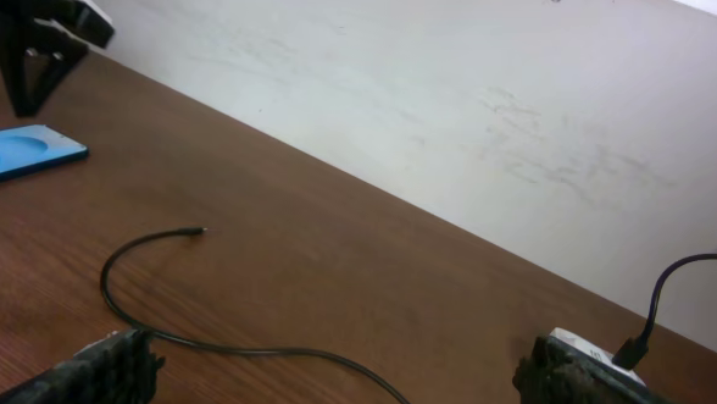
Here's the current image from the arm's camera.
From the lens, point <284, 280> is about 375 mm away.
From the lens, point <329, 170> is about 642 mm away.
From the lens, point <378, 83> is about 592 mm away.
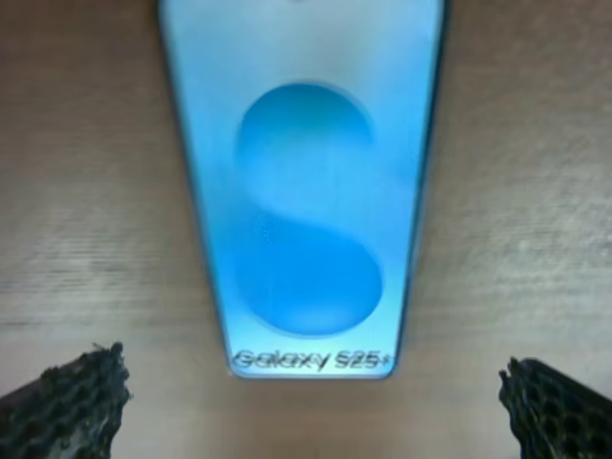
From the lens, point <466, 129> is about 138 mm away.
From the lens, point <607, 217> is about 154 mm away.
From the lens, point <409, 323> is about 186 mm away.
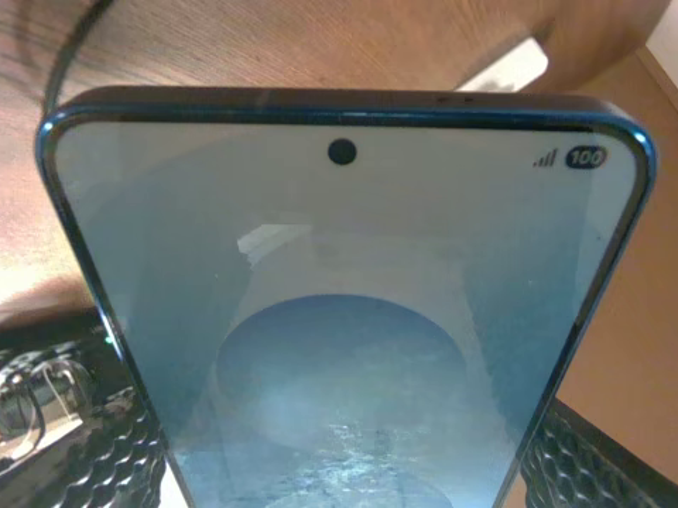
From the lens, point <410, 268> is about 67 mm away.
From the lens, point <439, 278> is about 67 mm away.
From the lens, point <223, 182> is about 61 mm away.
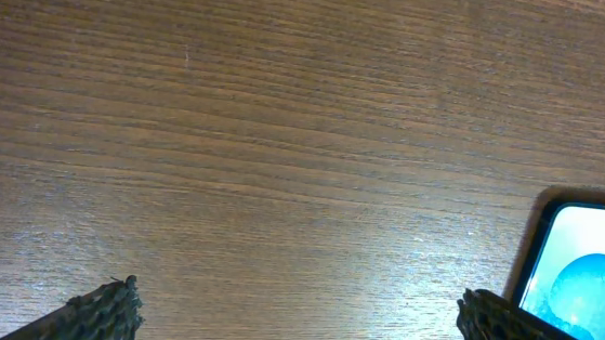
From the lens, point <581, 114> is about 185 mm away.
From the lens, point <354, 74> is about 165 mm away.
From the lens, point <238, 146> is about 166 mm away.
